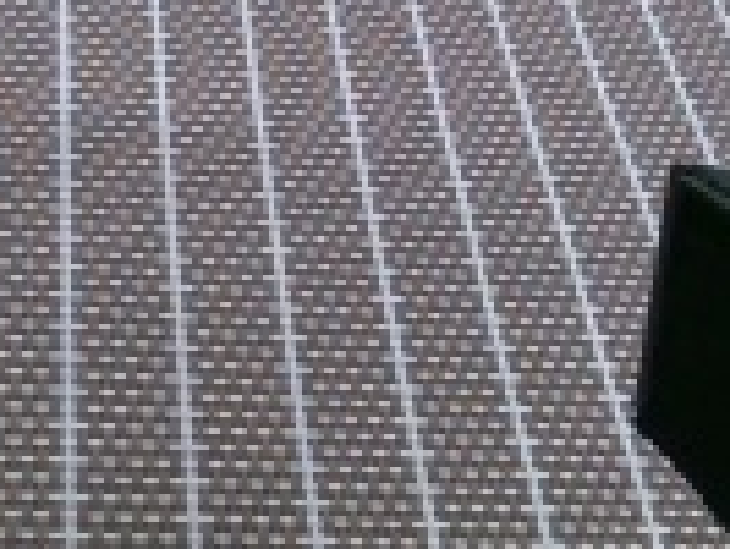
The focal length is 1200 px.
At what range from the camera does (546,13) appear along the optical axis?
7.21 inches

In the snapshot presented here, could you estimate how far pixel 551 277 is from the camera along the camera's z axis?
15.6cm

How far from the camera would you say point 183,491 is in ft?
0.41

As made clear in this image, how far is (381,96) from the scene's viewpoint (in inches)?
6.44

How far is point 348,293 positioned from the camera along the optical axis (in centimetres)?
14.5

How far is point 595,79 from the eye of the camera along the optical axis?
0.585 ft

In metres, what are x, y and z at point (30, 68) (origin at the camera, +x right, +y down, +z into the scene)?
(-0.043, -0.026, 0.147)

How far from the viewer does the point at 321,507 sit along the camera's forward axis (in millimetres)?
129

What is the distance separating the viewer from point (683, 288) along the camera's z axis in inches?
3.95

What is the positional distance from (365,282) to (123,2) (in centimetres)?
5.1

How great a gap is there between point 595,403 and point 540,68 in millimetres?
53

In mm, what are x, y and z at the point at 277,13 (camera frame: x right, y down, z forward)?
(-13, -37, 166)

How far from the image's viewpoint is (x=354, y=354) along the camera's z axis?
0.14 meters

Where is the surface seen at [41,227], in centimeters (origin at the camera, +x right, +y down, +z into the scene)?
(-3.8, -0.5, 13.6)

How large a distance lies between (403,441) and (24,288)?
4.5 centimetres
